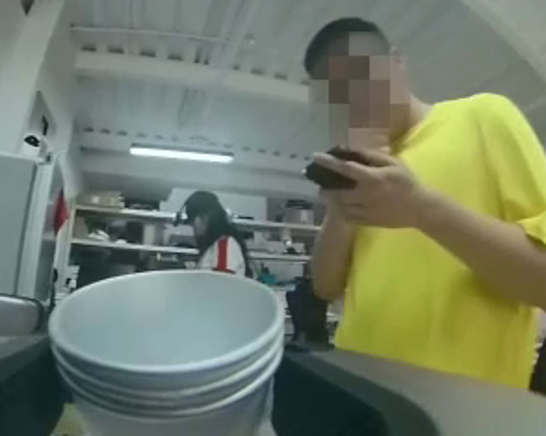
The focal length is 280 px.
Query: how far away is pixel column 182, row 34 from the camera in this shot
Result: 176.9 centimeters
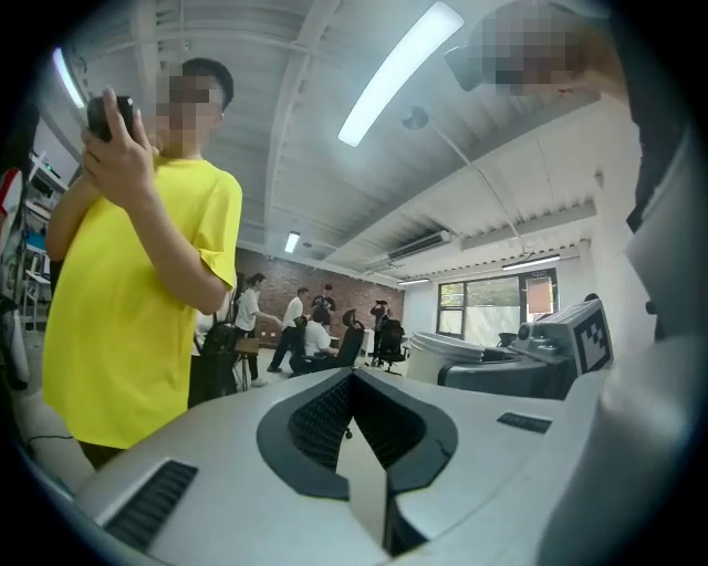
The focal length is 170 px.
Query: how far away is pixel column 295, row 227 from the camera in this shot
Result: 347.8 centimeters
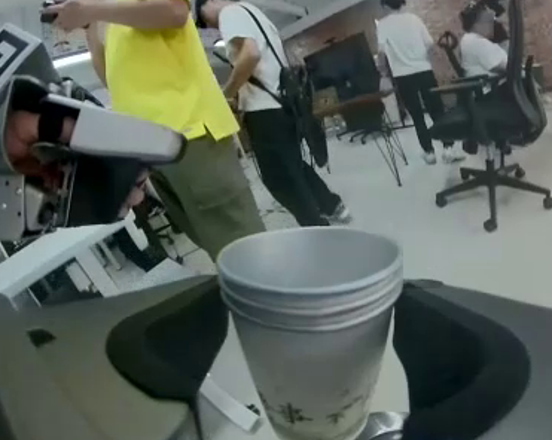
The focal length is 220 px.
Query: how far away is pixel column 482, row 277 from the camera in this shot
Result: 68.5 centimeters
